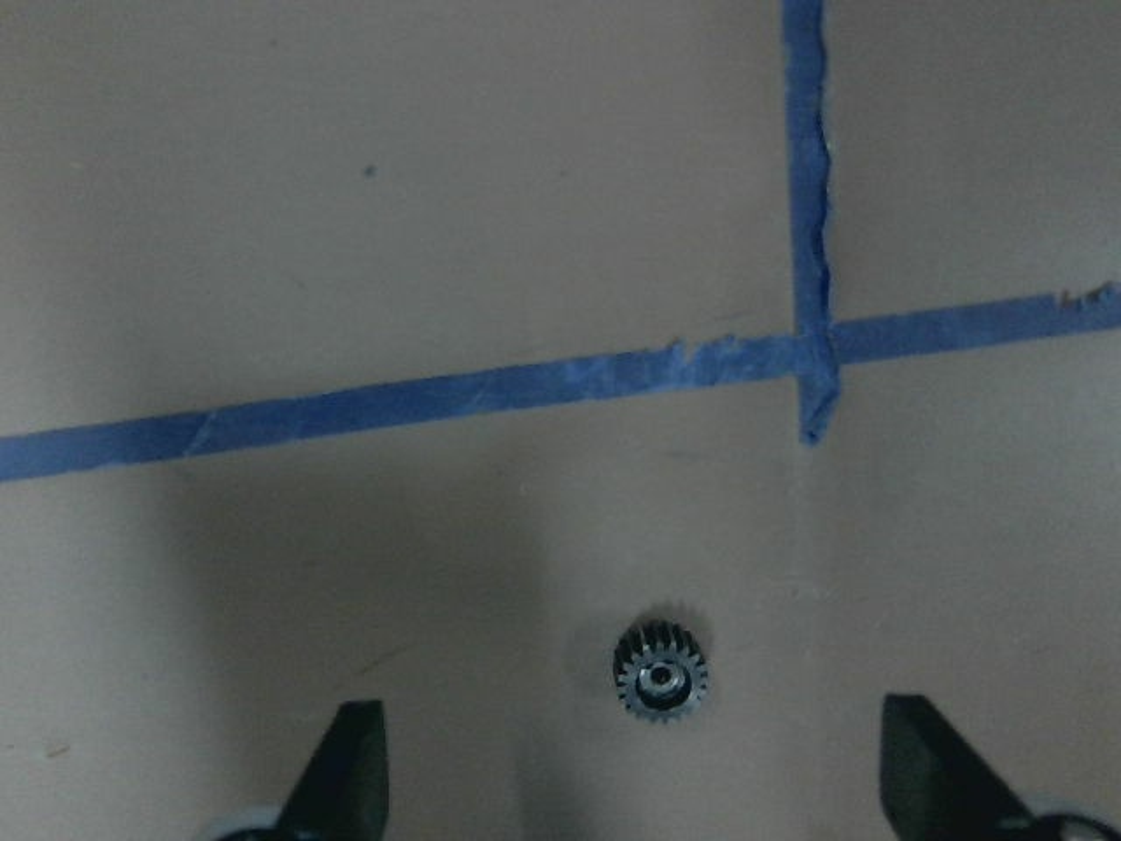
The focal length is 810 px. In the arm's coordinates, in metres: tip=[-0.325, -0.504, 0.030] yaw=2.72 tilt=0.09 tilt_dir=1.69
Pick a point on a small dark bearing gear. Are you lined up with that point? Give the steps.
Small dark bearing gear: at (659, 661)
Going straight down, the gripper lands at: (611, 638)
Gap right in the image ≈ 0.010 m
Gap up in the image ≈ -0.003 m
Image right, in the arm's axes = (cos(yaw), sin(yaw)) = (cos(2.72), sin(2.72)) = (-0.912, 0.409)
Image up, in the arm's axes = (-sin(yaw), cos(yaw)) = (-0.409, -0.912)
Move = gap right × image right + gap up × image up = 0.010 × (-0.912, 0.409) + (-0.003) × (-0.409, -0.912) = (-0.008, 0.007) m
New position = tip + move = (-0.325, -0.504) + (-0.008, 0.007) = (-0.333, -0.497) m
Distance to move = √((-0.008)² + 0.007²) = 0.011 m
Lined up (within 0.02 m)? 0.011 < 0.02, so yes
